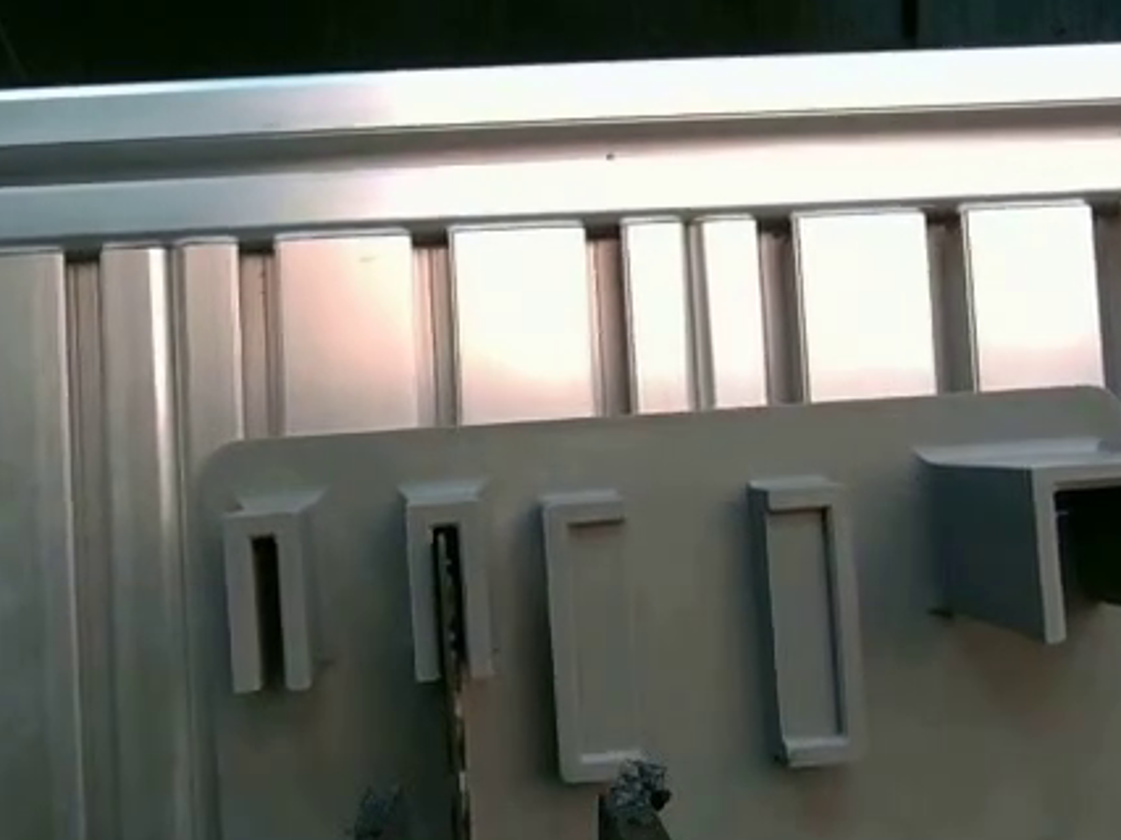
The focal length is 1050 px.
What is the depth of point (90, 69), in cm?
106.2
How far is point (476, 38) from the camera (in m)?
1.07
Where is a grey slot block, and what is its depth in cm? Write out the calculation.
Position in the image: (802, 534)
Edges: (798, 480), (820, 765)
Size in pixels = √((820 - 798)² + (765 - 480)²) = 286 px
Physical size ≈ 6.0 cm
Distance = focal length · physical size / size in pixels = 1050 · 6.0 / 286 = 22.0 cm
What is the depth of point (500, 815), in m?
0.23
